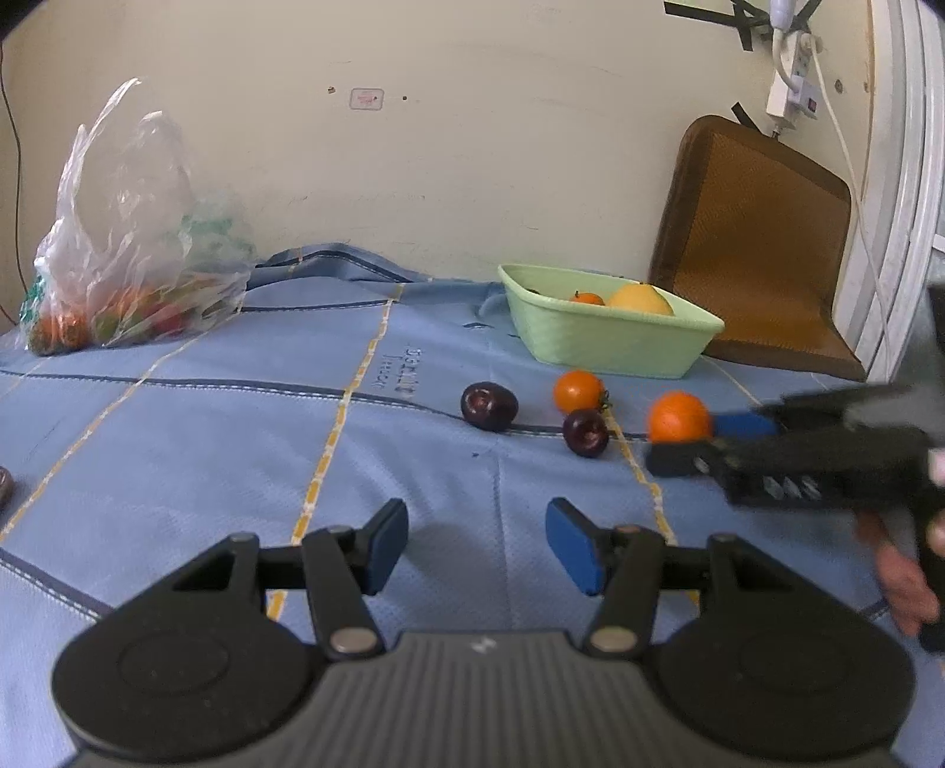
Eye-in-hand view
Input: Does the big yellow fruit near 638,297 fall short of being as far from the camera as the dark fruit near 490,406?
Output: no
Input: Sweeping your eyes across the image from right to left, which do you reach first, the big yellow fruit near 638,297 or the dark fruit near 490,406?
Output: the big yellow fruit
Input: If the big yellow fruit near 638,297 were pushed directly toward the centre of the photo, which way would it move in the image, right or left?
Output: left
Input: In a depth map where nearer surfaces are rendered brighter, which of the big yellow fruit near 638,297 or the dark fruit near 490,406 would appear darker?
Output: the big yellow fruit
